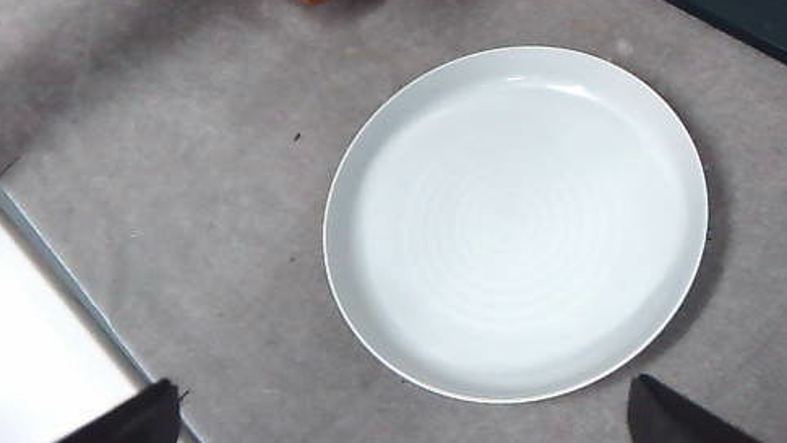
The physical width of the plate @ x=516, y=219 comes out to 18.5 centimetres.
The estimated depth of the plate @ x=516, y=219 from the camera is 36.6 centimetres.
